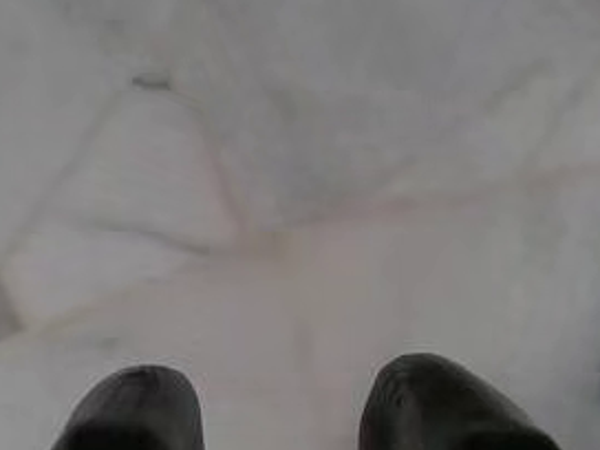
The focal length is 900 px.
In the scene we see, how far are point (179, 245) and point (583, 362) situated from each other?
1.058 ft

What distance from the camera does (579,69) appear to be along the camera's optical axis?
0.740m

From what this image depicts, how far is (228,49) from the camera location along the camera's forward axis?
76.3cm

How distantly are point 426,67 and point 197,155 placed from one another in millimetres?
196

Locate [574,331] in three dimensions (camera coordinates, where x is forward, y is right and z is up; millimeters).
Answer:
(690, 205, -82)

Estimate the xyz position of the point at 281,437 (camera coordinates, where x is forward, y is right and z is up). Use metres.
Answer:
(0.682, -0.015, -0.165)

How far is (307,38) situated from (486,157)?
17.4 cm

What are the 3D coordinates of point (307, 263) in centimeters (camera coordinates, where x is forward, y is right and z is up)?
(71.3, 0.5, -3.2)

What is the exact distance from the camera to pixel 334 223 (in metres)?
0.719

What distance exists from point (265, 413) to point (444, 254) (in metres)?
0.185

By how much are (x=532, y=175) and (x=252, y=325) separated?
24.5 cm

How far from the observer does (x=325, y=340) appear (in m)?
0.698

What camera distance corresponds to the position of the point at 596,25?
0.748 metres

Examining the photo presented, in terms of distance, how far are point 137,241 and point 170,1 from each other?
0.211 meters

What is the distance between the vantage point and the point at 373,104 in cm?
74.1

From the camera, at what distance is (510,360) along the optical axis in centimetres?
68.7

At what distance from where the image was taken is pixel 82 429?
7.6 centimetres

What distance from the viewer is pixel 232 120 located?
2.445 feet
